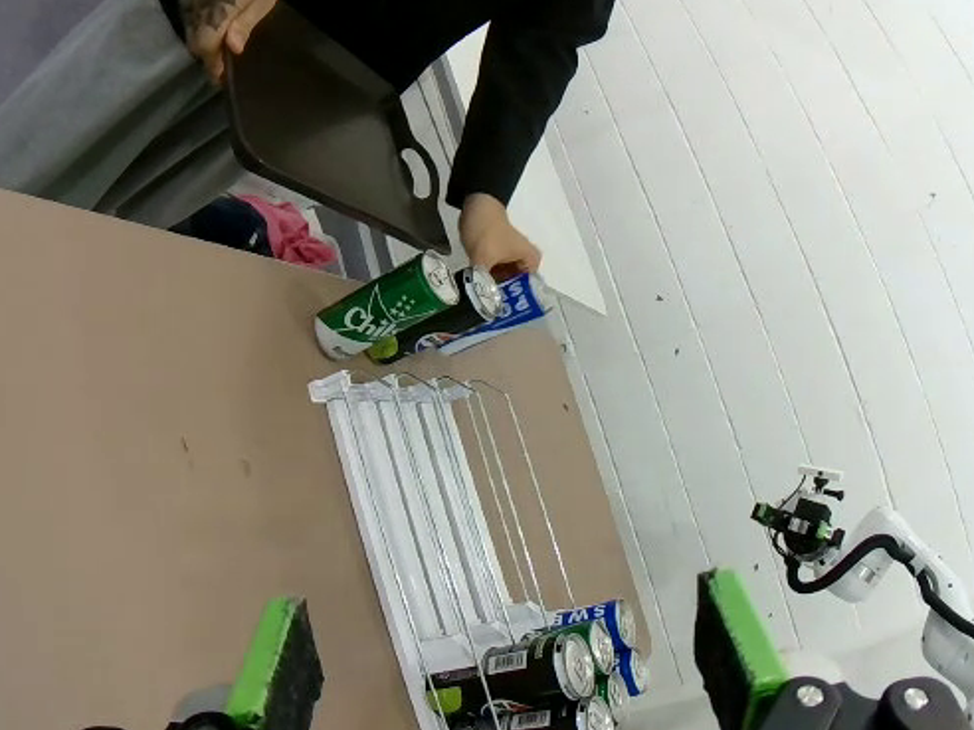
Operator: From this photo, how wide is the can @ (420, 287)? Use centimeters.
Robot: About 5 cm.
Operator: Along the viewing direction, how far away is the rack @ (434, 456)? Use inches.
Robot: 29 in.
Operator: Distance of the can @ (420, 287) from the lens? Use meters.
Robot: Around 0.58 m.
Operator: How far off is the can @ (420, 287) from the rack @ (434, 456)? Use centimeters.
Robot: Just about 21 cm.
